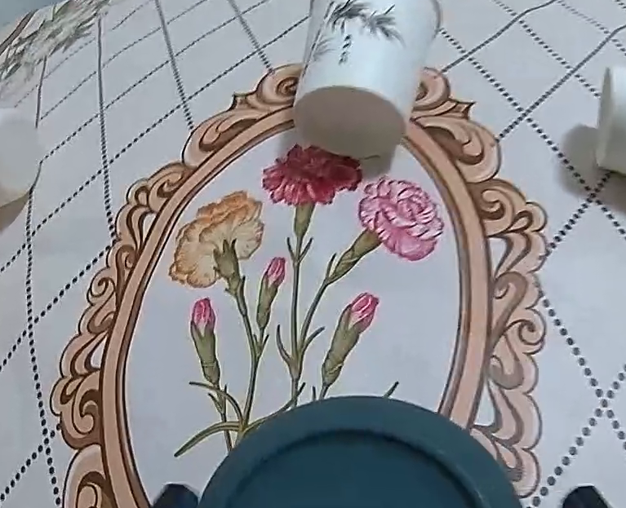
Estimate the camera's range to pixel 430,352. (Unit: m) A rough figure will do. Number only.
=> 0.19
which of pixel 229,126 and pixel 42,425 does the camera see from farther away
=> pixel 229,126
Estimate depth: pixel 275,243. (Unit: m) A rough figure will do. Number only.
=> 0.23
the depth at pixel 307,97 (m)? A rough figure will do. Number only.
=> 0.22
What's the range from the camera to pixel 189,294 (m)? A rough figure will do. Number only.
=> 0.23
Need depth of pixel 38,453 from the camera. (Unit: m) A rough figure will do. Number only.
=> 0.20
